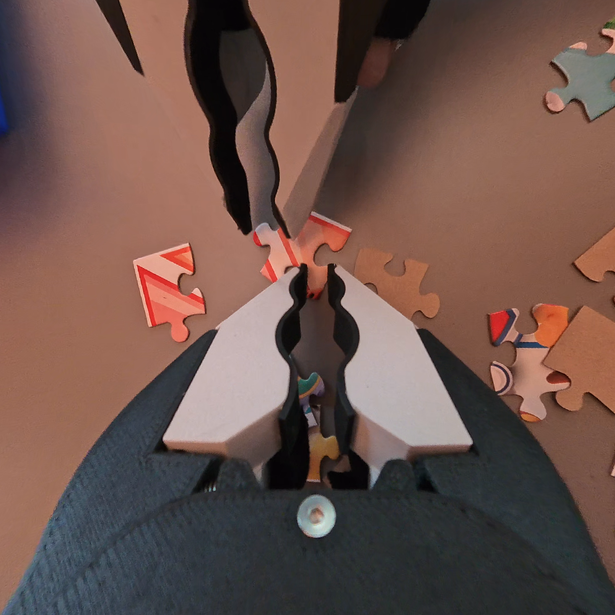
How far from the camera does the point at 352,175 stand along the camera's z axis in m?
0.150

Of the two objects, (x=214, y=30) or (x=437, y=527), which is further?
(x=214, y=30)

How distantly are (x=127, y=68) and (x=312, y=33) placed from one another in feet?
0.478

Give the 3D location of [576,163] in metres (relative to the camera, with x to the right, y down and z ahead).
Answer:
(0.122, -0.065, 0.133)

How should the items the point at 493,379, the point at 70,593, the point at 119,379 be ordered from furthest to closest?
the point at 119,379
the point at 493,379
the point at 70,593

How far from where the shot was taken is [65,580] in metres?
0.048

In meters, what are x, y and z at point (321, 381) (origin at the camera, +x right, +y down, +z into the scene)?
(0.007, 0.037, 0.154)

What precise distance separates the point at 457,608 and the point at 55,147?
247 millimetres

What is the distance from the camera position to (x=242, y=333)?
0.094m

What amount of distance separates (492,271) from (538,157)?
0.182ft

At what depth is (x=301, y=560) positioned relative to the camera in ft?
0.148

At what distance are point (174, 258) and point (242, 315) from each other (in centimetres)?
8.6

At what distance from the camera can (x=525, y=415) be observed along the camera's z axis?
14.0 cm

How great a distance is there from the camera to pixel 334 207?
15.2cm

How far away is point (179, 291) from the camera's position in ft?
0.549

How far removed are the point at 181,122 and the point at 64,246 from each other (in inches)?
4.64

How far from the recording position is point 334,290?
12.9 cm

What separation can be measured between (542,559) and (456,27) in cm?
19.7

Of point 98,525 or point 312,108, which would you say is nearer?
point 98,525

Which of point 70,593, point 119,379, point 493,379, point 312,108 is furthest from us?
point 119,379

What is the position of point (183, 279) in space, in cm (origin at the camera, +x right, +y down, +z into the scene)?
(-6.6, -1.5, 16.8)

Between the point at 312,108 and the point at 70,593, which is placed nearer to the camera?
the point at 70,593

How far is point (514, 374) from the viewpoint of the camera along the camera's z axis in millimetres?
140
